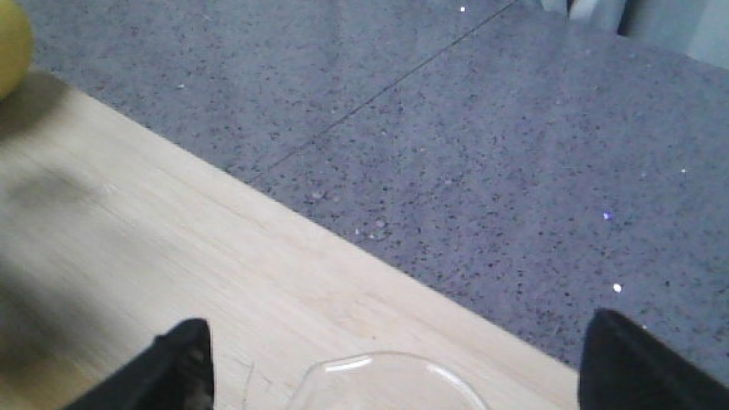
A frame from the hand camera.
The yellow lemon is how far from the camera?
287 mm from the camera.
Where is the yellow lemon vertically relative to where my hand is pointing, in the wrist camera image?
That's 41 mm up, gripper frame.
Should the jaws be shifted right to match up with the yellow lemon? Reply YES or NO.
NO
